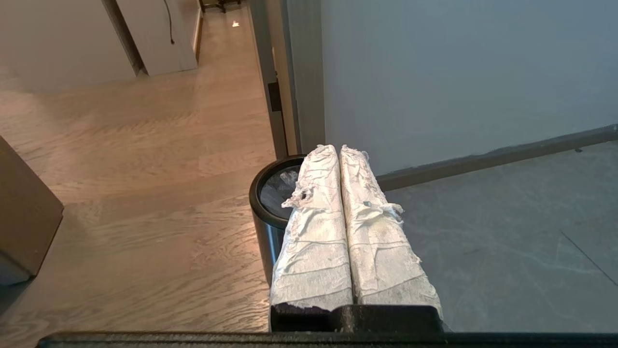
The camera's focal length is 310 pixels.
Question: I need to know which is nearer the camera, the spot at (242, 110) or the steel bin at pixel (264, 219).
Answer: the steel bin at pixel (264, 219)

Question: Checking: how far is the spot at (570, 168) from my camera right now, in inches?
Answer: 43.0 inches

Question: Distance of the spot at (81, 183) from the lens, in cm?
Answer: 118.4 centimeters

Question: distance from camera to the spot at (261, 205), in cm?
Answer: 59.1 centimeters

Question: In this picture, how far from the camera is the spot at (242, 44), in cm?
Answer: 216.1 centimeters

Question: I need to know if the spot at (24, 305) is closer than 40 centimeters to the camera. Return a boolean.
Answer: false

